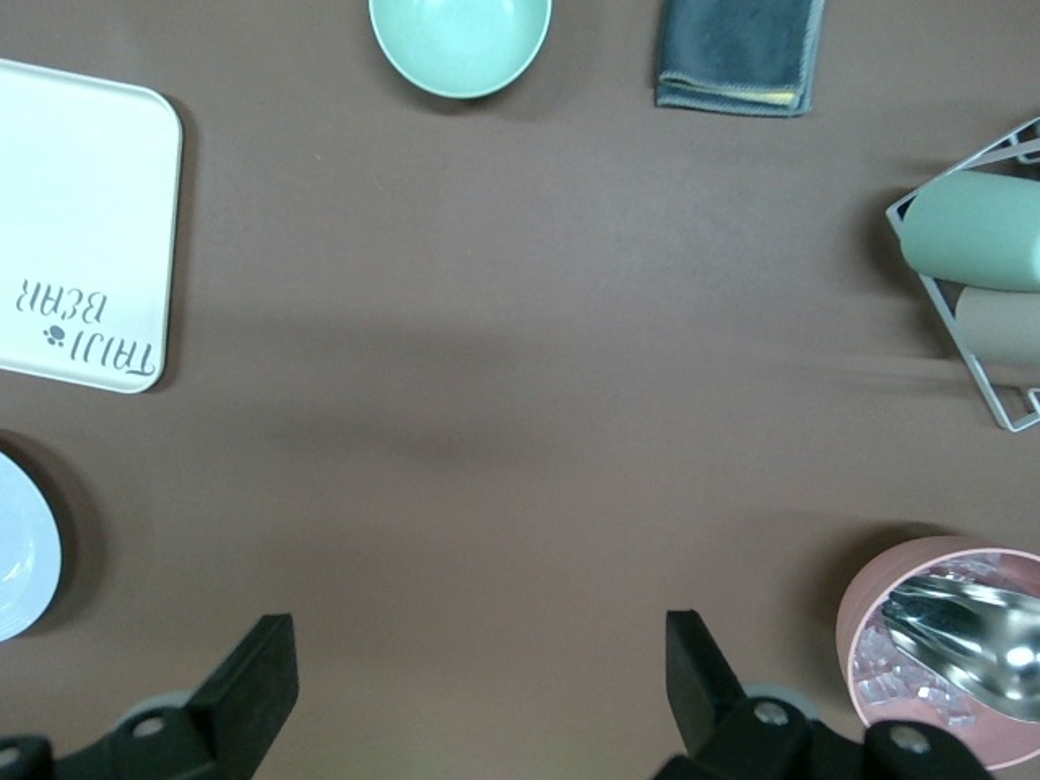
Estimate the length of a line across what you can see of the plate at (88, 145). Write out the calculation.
Actual size ≈ 26.6 cm
Edges: (90, 78), (90, 384)
Size in the image = 384 - 78 = 306 px
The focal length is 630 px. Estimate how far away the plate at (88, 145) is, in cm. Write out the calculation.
Distance = focal length · actual size / size in the image = 630 · 26.6 / 306 = 54.8 cm
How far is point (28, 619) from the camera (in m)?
0.596
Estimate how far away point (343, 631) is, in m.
0.621
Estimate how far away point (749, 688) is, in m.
0.608
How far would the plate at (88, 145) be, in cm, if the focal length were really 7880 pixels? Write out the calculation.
Distance = focal length · actual size / size in the image = 7880 · 26.6 / 306 = 685.0 cm
